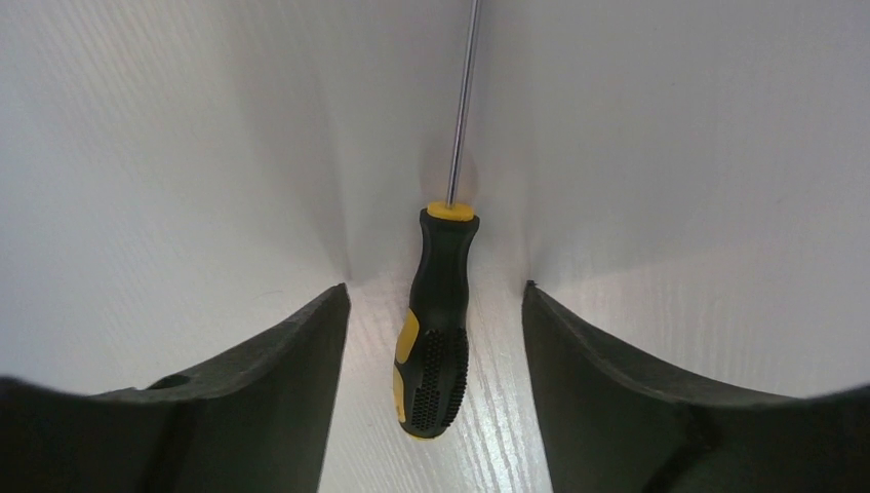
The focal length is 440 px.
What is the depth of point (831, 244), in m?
0.142
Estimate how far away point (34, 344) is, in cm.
18.4
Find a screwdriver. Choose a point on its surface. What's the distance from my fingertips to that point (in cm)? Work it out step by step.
Where the fingertips would meet: pixel (433, 294), depth: about 14.9 cm
Screwdriver: pixel (436, 329), depth: about 13.9 cm
Forward = object depth - fingertip depth = 13.9 - 14.9 = -1.0 cm
Right of the fingertips: about 0.1 cm
Down from the fingertips: about 1.0 cm
Straight-line distance = sqrt(forward^2 + right^2 + down^2) = sqrt((-1.0)^2 + 0.1^2 + 1.0^2) = 1.4 cm
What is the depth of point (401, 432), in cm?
19.0
